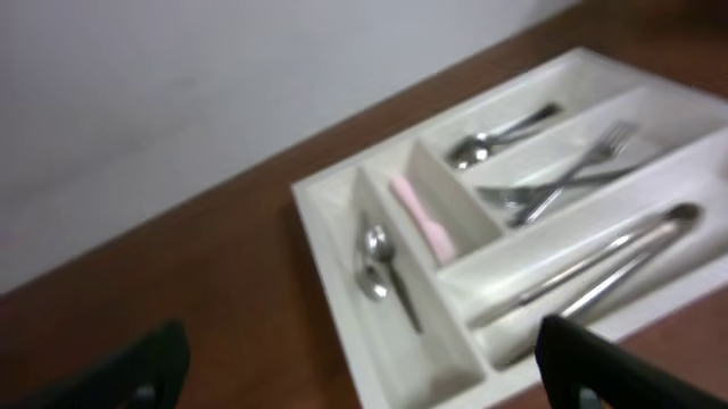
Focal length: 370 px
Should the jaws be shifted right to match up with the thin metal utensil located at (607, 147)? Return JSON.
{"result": true}
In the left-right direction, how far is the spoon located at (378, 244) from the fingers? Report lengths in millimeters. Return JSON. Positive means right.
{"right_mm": 15}
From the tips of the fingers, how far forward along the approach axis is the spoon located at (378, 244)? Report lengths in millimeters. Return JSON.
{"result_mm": 278}
